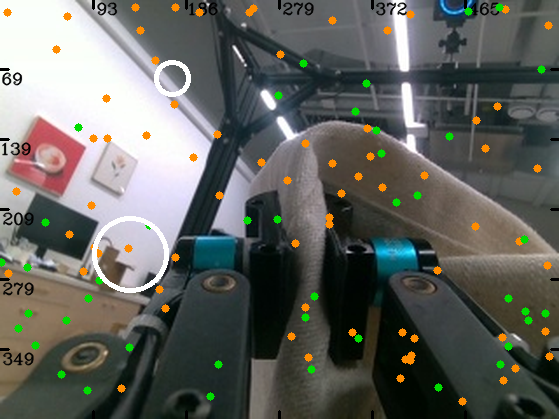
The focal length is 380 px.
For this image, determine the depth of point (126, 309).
10.7 ft

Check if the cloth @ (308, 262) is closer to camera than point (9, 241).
yep

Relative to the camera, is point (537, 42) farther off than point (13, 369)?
yep

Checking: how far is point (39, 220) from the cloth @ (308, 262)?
10.9 ft

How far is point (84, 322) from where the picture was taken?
9.3 ft

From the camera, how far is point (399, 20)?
10.4 ft

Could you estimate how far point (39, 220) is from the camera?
9.3 ft

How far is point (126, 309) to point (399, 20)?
11.1 ft

